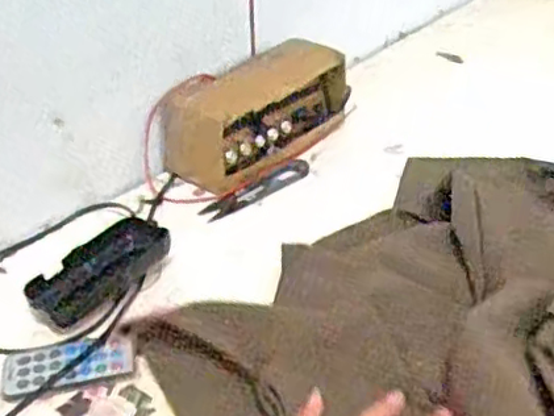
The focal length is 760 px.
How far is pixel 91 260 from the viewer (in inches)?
21.60

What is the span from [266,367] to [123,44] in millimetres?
296

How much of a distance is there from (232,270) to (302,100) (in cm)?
19.9

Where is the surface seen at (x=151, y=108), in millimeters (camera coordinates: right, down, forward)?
(-108, -86, 659)

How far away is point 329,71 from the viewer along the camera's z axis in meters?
0.720

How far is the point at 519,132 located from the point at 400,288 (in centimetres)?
30.2

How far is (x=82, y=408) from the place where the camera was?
0.471 m

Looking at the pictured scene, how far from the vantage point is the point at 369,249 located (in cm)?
53.8

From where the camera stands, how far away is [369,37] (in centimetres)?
91.1

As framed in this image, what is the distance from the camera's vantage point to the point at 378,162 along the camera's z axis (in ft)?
2.288

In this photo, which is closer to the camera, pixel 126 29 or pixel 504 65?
pixel 126 29

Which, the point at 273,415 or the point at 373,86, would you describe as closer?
the point at 273,415

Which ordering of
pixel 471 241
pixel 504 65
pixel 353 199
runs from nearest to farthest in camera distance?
1. pixel 471 241
2. pixel 353 199
3. pixel 504 65

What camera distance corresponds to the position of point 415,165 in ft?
2.121

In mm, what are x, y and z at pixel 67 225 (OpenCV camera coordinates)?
(-169, 14, 618)

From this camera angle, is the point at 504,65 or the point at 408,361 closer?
the point at 408,361

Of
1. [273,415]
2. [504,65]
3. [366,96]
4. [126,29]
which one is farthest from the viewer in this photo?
[504,65]

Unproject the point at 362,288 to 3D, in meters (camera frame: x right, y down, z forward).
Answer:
(0.056, 0.053, 0.502)

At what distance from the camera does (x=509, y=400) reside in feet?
1.406

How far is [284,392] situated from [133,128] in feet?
0.973

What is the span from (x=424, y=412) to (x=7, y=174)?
1.147ft

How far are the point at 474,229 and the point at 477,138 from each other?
0.742 feet

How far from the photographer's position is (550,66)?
862 mm
